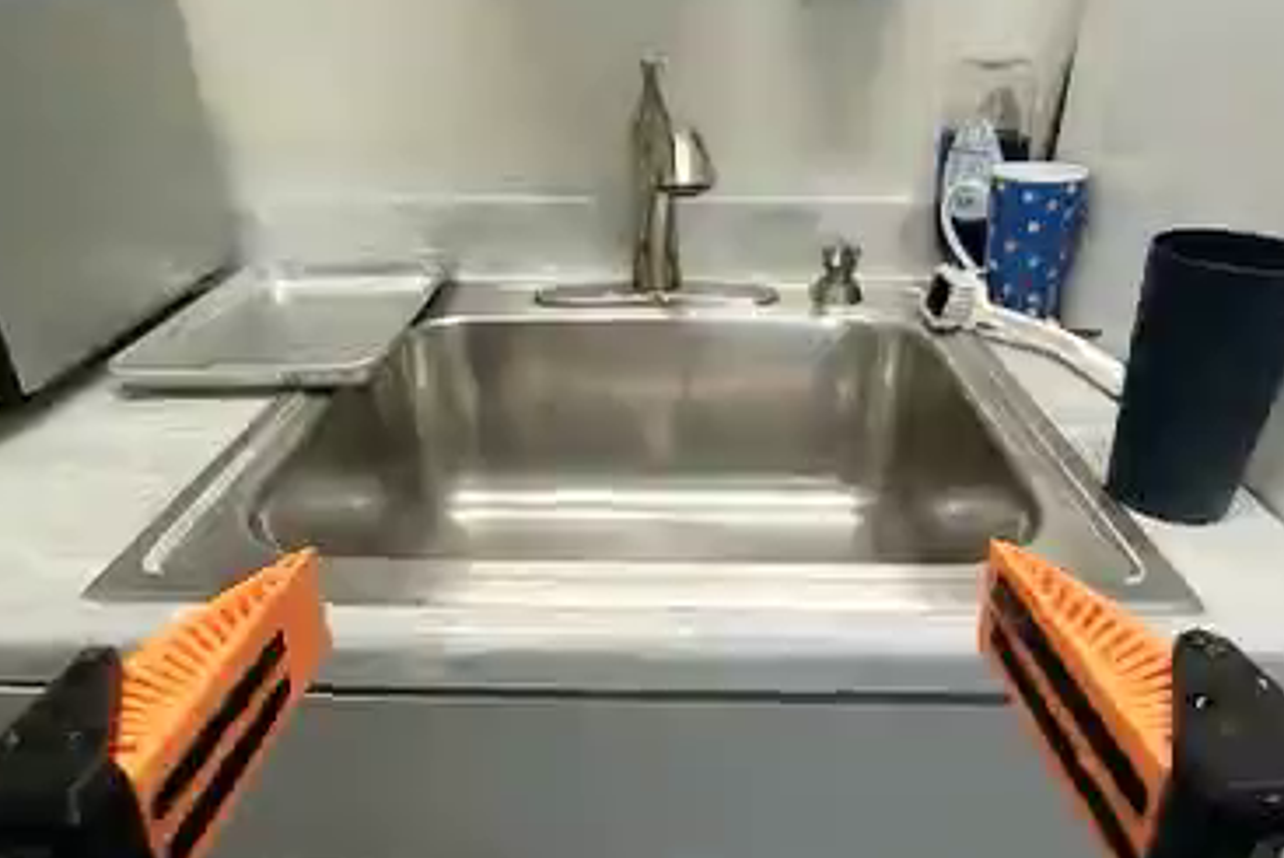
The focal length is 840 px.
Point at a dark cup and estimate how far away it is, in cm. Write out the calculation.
Location: (1212, 372)
Endpoints: (1152, 517), (1248, 232)
Apparent size = sqrt((1248 - 1152)**2 + (517 - 232)**2) = 301 px
Real size ~ 18.5 cm
Depth = focal length * real size / apparent size = 840 * 18.5 / 301 = 51.6 cm
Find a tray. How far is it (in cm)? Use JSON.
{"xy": [271, 327], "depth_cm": 82.6}
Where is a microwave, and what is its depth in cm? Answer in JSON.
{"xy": [71, 169], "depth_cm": 68.2}
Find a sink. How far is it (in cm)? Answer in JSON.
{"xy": [645, 446], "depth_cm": 90.2}
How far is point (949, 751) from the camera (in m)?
0.47
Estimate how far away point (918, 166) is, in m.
0.95
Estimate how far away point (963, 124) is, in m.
0.86
